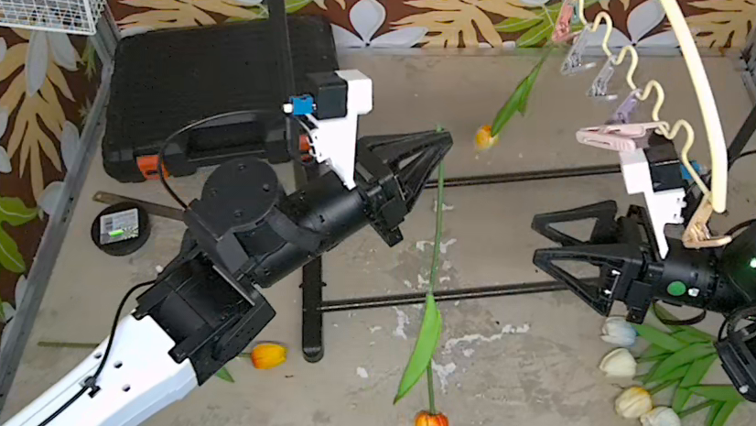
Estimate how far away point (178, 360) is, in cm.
48.1
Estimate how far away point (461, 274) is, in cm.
95.7
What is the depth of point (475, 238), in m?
0.997
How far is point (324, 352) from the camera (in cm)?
88.8
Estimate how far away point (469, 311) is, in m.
0.924
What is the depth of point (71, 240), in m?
1.000
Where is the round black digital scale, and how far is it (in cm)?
(128, 229), 97.6 cm
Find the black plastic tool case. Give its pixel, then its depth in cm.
(155, 121), 102.7 cm
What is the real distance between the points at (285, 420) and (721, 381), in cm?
56.0
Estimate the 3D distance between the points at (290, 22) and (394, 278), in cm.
49.8
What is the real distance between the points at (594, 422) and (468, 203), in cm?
34.7
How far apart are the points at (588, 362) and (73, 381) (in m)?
0.643
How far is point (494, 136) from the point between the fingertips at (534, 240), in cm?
30.7
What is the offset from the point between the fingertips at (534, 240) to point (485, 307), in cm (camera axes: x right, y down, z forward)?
-0.6, 14.8, 31.0
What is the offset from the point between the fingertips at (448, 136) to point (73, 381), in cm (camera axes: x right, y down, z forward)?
-26.9, 16.6, -13.8
